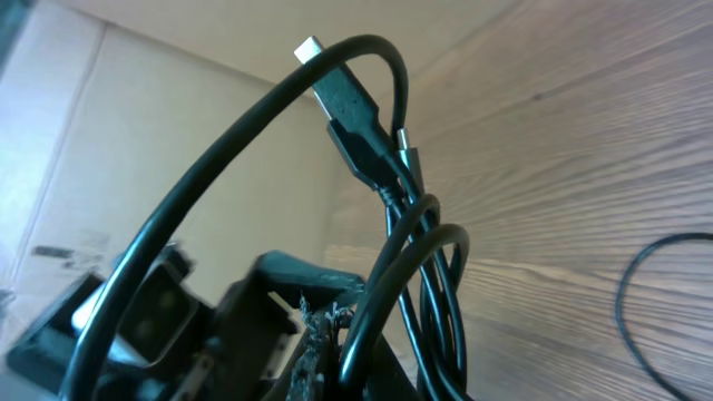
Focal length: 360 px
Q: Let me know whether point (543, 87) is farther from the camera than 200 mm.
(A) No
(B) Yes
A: B
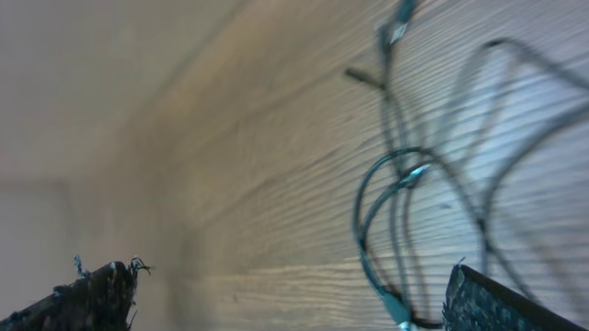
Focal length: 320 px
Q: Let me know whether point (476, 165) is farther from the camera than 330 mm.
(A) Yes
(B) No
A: B
